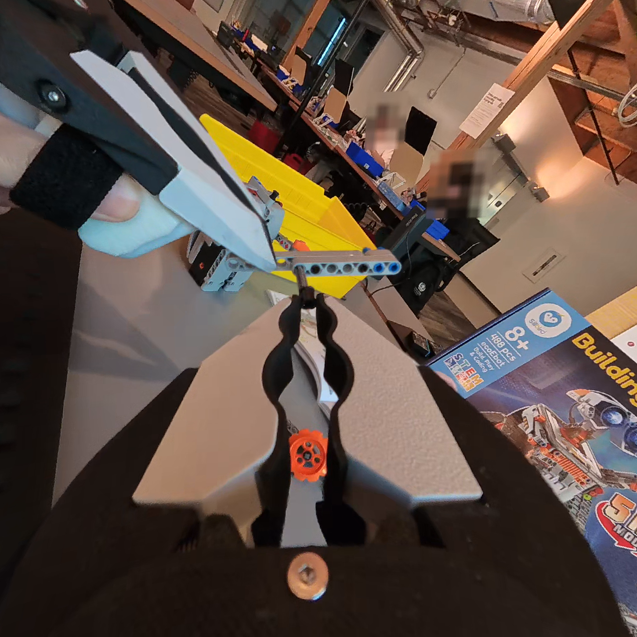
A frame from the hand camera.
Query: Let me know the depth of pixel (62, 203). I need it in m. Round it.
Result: 0.12 m
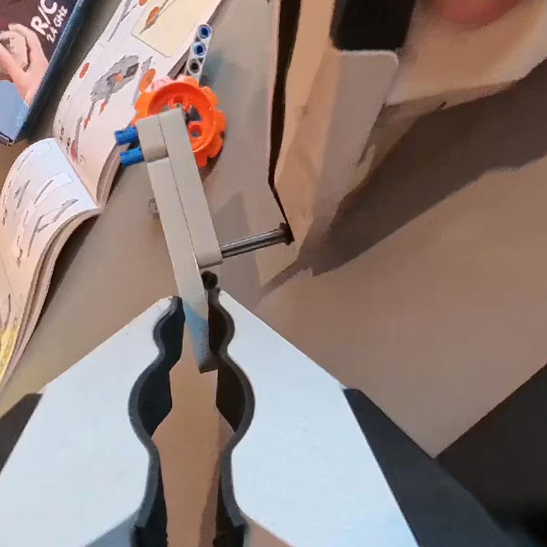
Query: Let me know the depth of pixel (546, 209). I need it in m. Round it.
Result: 0.13 m
